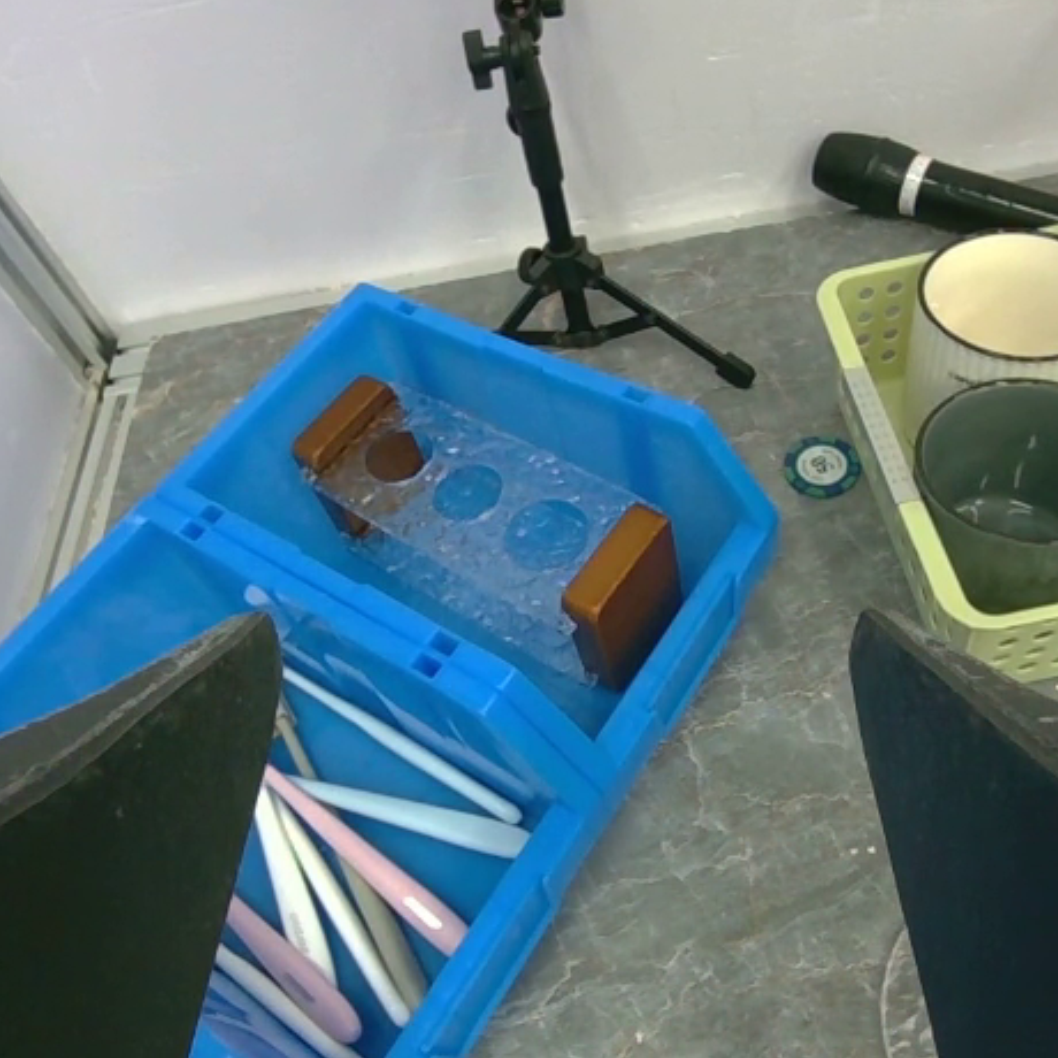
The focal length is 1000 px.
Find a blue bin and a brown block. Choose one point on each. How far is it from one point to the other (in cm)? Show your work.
Blue bin: pixel (226, 546), depth ≈ 42.4 cm
Brown block: pixel (624, 589), depth ≈ 42.8 cm
Gap across the image ≈ 17.1 cm
Depth gap = 42.8 - 42.4 = 0.4 cm
Straight-line distance = sqrt(gap across the image^2 + depth gap^2) = sqrt(17.1^2 + 0.4^2) = 17.1 cm
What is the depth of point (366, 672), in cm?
42.0
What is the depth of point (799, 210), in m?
0.660
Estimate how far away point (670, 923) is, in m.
0.412
